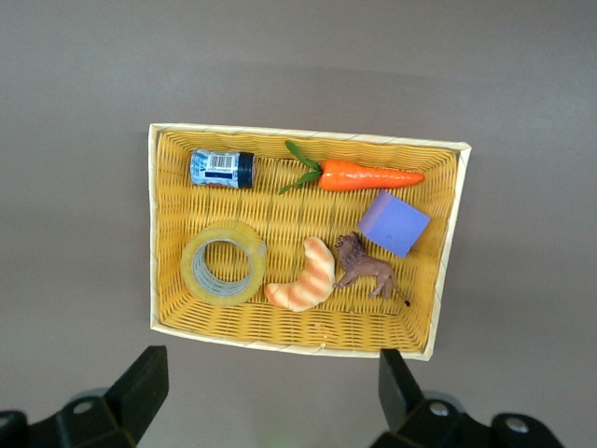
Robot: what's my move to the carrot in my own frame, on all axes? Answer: Move 6.1 centimetres right, 8.9 centimetres up and 31.5 centimetres forward.
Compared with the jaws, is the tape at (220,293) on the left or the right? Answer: For the tape, it's left.
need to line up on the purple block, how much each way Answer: Adjust 13.1 centimetres right and 2.7 centimetres up.
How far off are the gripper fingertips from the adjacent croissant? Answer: The gap is 33.8 centimetres.
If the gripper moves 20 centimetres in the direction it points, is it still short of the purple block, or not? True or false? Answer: true
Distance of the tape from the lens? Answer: 49.3 centimetres or so.
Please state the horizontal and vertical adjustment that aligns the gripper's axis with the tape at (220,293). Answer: The in-plane displacement from the gripper axis to the tape at (220,293) amounts to 9.6 centimetres left and 7.1 centimetres down.
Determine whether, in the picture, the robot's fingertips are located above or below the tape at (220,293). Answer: In the picture, the robot's fingertips are below the tape at (220,293).
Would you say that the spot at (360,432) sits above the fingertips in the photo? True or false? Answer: False.
